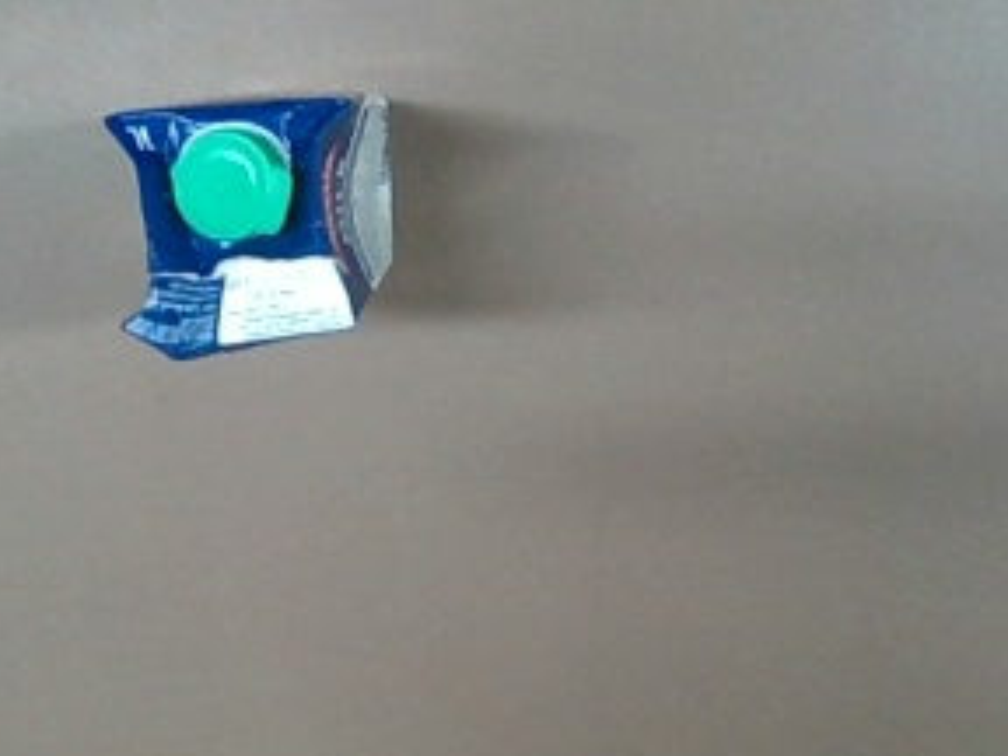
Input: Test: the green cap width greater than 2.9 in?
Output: no
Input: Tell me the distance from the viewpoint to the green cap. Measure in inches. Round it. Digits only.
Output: 15
